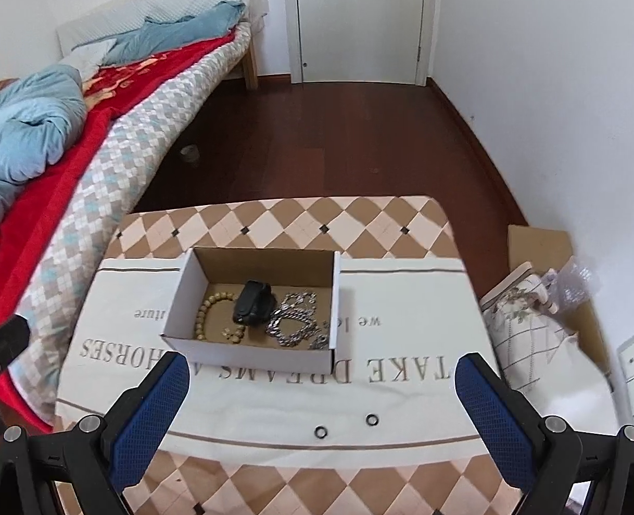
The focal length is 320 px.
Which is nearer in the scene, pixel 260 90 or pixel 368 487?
pixel 368 487

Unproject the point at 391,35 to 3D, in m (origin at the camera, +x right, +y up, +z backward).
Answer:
(0.478, 1.445, -1.682)

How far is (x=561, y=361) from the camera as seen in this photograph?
0.55m

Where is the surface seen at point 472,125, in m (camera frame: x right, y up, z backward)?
(0.783, 0.671, -1.388)

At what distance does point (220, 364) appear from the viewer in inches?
13.46

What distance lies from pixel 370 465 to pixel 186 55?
60.18 inches

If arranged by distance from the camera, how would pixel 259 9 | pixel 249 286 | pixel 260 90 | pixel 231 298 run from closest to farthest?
pixel 249 286
pixel 231 298
pixel 259 9
pixel 260 90

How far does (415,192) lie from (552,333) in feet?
2.53

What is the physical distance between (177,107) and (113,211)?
0.47 m

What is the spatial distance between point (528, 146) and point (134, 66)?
182.3 centimetres

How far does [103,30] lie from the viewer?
1.41m

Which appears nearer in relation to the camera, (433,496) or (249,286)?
(433,496)

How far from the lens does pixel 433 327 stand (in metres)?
0.37

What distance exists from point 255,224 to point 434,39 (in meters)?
2.02

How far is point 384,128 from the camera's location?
154.2cm

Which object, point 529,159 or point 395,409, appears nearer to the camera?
point 395,409

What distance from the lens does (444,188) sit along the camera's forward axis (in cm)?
122.8

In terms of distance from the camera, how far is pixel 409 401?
31.3cm

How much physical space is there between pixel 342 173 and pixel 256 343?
1.05m

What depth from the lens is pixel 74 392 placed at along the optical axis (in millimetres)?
312

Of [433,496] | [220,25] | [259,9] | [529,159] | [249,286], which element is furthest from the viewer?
[259,9]

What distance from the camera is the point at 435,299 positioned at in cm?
39.1

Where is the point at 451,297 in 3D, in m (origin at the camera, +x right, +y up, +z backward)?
(0.175, -0.052, -0.393)
